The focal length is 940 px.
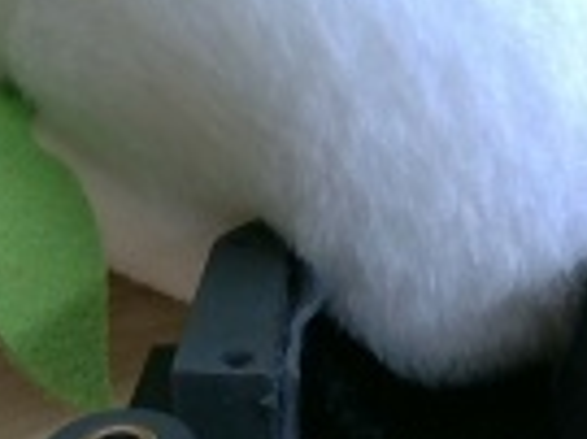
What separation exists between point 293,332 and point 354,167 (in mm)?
19

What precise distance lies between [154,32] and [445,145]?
3.1cm

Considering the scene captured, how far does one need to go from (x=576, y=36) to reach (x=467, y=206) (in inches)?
0.86

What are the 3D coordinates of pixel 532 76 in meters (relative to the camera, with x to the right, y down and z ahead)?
(0.024, -0.014, 0.093)

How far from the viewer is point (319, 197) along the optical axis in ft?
0.29

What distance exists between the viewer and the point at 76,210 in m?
0.10

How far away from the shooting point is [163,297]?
15.0cm

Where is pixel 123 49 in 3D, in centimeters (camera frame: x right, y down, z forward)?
(-1.7, -1.7, 10.0)

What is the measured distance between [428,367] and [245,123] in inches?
1.20

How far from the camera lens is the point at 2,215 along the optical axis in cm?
9.8

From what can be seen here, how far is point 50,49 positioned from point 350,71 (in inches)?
1.35

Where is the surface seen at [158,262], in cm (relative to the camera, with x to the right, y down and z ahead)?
(-1.6, 0.5, 11.6)

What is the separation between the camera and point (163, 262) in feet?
0.38

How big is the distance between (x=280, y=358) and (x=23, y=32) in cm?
5.1

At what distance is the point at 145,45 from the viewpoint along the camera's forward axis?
0.323 feet

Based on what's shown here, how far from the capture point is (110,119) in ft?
0.32

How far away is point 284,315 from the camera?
0.276 feet

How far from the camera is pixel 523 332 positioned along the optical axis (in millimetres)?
94
